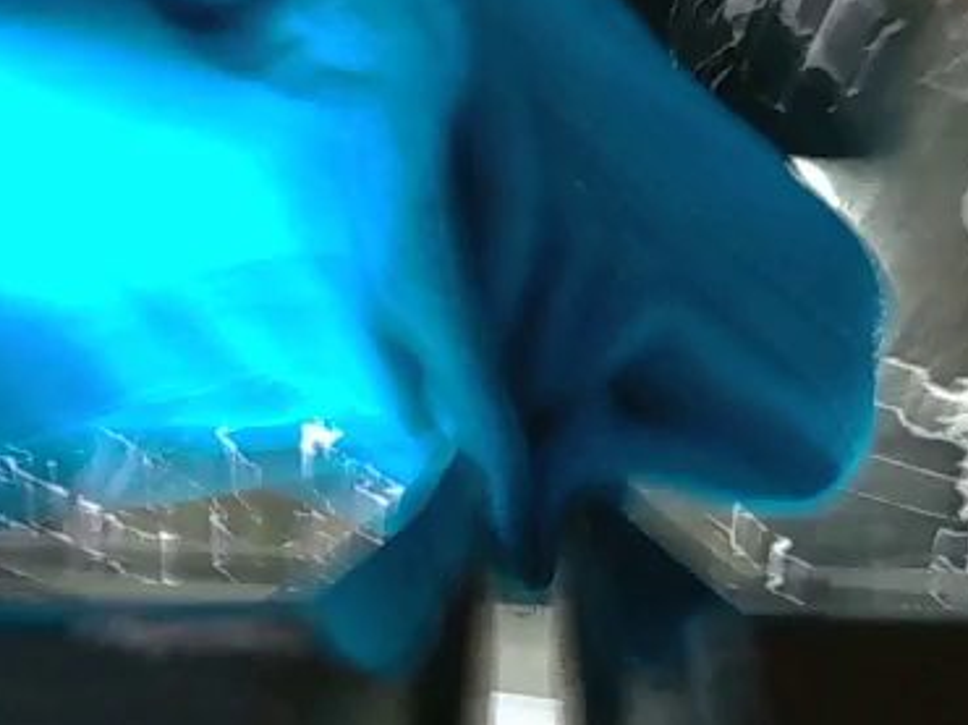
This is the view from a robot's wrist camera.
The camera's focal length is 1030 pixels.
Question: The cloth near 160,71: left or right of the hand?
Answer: left

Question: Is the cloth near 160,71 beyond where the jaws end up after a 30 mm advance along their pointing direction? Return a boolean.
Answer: false

